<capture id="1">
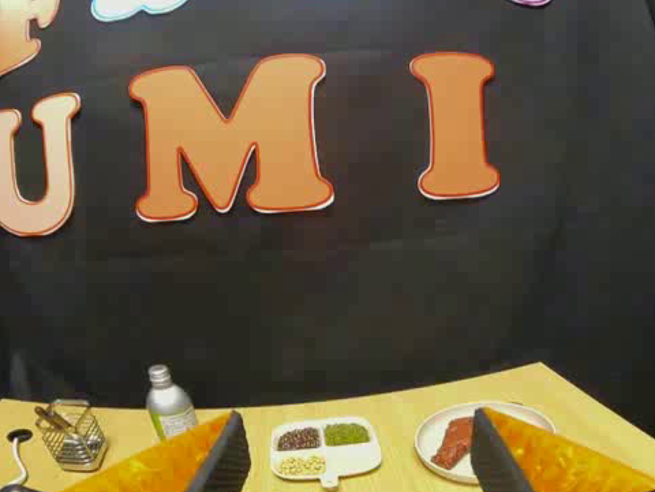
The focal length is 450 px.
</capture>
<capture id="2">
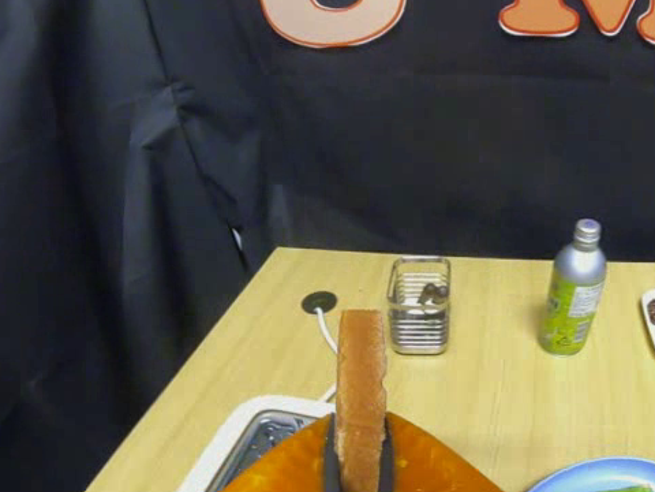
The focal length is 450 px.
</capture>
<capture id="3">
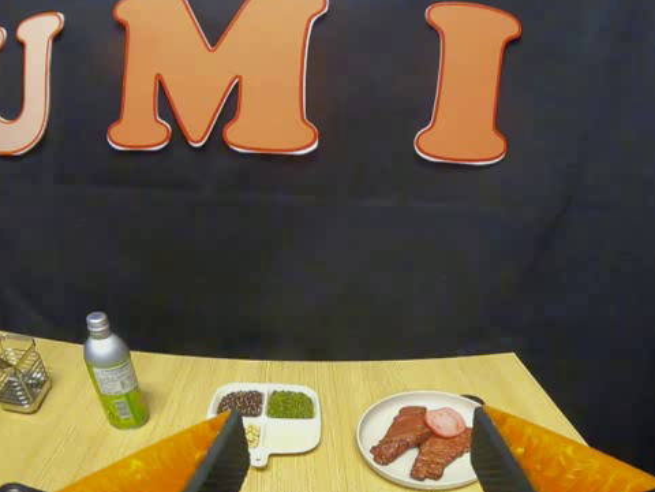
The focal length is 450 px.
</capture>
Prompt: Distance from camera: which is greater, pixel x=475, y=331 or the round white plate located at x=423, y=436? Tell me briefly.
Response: Pixel x=475, y=331 sits farther back.

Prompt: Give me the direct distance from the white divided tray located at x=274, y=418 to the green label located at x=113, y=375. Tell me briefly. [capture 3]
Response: That's roughly 0.225 meters.

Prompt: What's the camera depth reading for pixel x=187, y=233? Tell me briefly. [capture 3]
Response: Looks like 0.739 meters.

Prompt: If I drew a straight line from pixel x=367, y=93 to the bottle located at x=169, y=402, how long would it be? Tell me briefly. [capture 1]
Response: They're about 0.642 meters apart.

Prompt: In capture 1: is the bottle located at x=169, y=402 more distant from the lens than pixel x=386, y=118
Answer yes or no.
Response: no

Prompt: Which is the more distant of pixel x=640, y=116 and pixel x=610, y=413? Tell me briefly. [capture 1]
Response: The more distant is pixel x=640, y=116.

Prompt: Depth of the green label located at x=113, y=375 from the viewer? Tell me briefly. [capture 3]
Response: 0.498 meters from the camera.

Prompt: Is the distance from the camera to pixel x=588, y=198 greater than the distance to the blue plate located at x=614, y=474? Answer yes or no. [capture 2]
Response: yes

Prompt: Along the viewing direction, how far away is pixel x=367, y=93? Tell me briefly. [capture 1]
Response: 0.743 meters from the camera.

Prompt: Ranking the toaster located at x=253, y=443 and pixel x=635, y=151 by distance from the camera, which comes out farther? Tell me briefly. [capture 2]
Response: Pixel x=635, y=151.

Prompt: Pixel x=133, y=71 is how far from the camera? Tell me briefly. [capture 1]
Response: 0.734 meters or so.

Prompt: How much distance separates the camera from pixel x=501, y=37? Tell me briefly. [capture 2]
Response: Around 0.566 meters.

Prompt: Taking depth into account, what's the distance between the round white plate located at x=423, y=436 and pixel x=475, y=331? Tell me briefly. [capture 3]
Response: roughly 0.325 meters

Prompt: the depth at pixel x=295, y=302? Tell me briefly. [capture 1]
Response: Approximately 0.801 meters.

